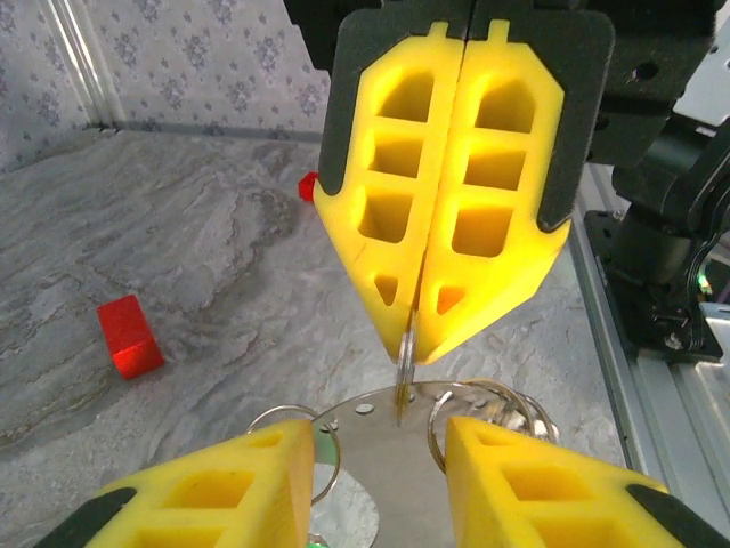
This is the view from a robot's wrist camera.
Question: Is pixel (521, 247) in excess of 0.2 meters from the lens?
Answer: no

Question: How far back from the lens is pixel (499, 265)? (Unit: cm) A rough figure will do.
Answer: ~8 centimeters

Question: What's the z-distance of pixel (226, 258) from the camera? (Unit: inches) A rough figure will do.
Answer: ~17 inches

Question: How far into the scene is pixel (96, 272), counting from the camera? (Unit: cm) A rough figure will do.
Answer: ~43 centimeters

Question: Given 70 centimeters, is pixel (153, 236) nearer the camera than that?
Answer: yes

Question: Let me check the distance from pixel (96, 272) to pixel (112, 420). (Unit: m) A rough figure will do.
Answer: ~0.18 meters

